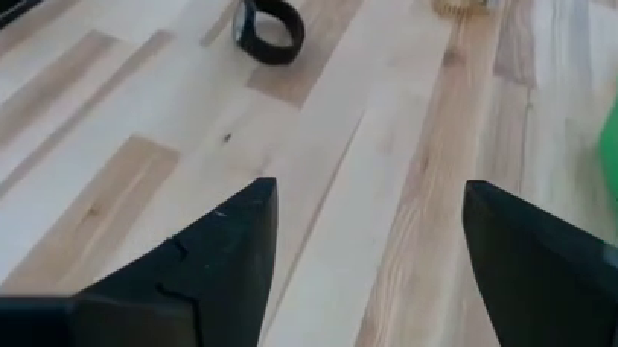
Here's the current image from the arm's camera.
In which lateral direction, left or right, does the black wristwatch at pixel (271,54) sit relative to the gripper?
left
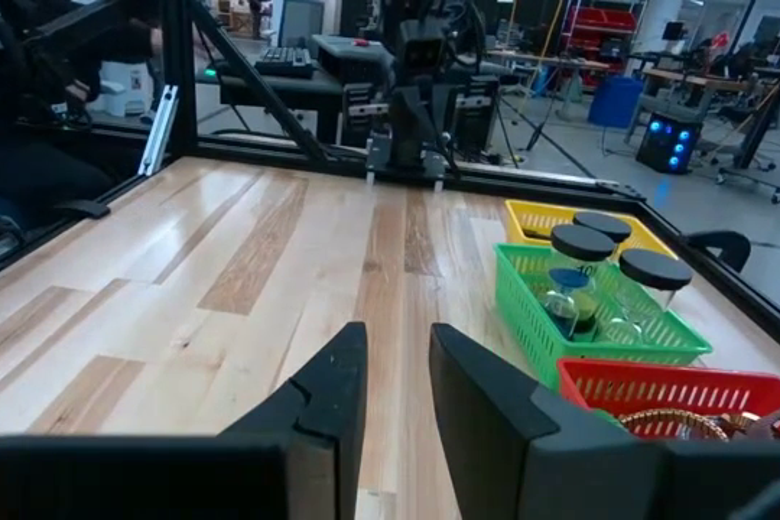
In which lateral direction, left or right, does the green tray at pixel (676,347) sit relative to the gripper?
right
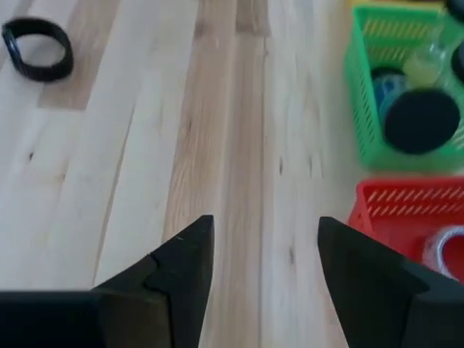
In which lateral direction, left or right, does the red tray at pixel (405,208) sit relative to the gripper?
right
